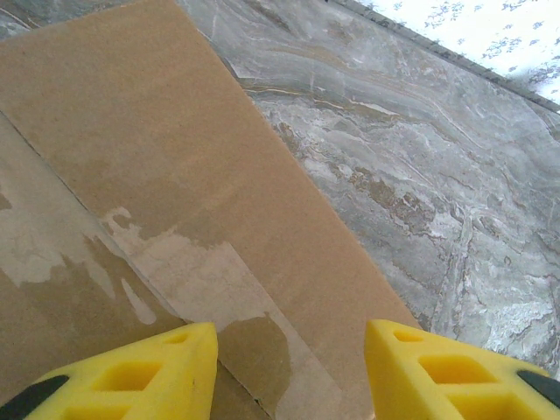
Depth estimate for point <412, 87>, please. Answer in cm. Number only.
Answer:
42.2
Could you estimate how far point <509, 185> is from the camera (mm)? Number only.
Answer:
476
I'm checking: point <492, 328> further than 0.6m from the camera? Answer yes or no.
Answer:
no
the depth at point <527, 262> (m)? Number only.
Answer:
0.460
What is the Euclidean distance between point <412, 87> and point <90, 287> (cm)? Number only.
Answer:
42.9
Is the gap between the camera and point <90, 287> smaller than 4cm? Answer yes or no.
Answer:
no
